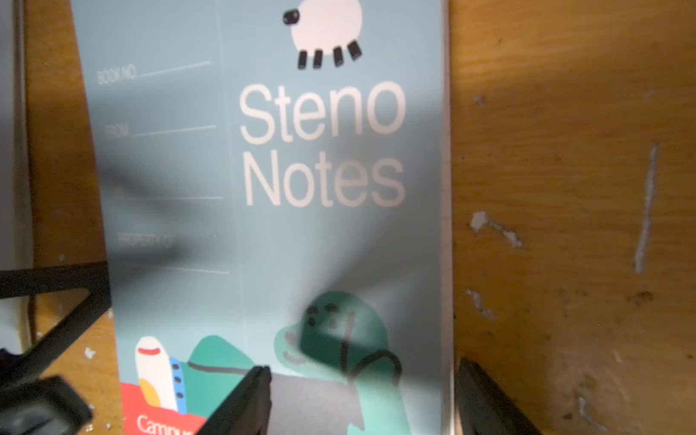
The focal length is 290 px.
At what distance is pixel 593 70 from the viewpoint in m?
0.073

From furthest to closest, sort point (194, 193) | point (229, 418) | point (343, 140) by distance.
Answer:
point (194, 193) → point (343, 140) → point (229, 418)

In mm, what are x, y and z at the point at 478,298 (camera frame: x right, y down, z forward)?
(41, 24, 90)

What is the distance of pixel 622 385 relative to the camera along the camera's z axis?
79 mm

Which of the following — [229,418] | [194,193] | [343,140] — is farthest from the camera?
[194,193]

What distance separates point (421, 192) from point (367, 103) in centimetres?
3.1

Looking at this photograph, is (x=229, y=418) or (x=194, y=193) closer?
(x=229, y=418)

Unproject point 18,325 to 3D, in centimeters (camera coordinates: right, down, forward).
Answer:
(-18.9, 5.8, 17.1)

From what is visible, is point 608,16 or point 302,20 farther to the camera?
point 302,20

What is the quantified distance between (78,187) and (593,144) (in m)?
0.213

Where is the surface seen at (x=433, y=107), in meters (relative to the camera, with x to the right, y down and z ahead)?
(0.025, -0.031, 0.085)

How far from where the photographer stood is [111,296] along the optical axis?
14.2 cm

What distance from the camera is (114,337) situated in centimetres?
15.6

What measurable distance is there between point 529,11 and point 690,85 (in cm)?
4.1

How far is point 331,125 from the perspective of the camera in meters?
0.095

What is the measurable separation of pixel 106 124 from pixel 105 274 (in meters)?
0.065

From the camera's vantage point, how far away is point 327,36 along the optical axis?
9.2 cm

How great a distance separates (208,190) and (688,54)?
0.146m

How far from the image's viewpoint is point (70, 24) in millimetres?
134

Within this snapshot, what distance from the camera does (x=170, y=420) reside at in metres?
0.139

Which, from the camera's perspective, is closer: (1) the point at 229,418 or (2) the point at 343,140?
(1) the point at 229,418

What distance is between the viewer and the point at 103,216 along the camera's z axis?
14.5cm

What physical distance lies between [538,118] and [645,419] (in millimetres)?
84
